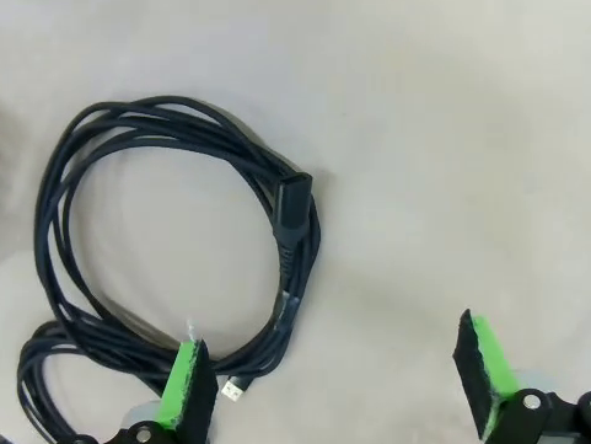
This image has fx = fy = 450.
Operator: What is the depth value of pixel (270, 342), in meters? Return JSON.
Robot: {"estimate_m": 0.25}
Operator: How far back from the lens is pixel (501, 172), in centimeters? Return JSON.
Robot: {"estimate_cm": 21}
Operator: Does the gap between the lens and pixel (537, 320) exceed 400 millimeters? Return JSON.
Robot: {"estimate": false}
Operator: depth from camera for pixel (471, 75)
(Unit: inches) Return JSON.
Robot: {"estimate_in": 8}
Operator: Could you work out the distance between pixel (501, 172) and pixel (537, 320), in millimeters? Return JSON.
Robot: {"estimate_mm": 97}
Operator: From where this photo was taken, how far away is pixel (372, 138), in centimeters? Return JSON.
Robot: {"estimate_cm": 22}
